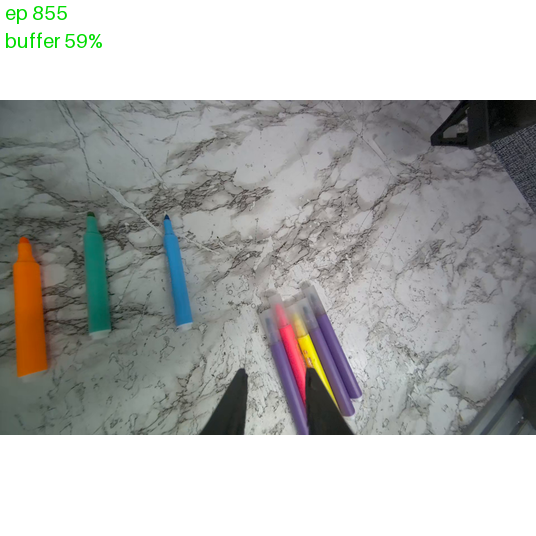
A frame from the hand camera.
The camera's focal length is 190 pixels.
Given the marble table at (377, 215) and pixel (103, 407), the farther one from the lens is the marble table at (377, 215).
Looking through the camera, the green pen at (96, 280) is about 7 inches away.
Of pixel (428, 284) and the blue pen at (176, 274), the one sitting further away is pixel (428, 284).
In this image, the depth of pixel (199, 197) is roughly 9 inches.
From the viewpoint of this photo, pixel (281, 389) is 8 inches away.
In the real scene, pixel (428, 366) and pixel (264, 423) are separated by 9 inches, point to point.
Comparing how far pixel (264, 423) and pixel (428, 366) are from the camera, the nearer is pixel (264, 423).
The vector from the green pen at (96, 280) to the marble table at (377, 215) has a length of 14 inches.
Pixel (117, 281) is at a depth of 8 inches.
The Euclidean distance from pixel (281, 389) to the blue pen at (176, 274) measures 6 inches.
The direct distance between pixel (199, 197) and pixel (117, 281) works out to 5 inches.
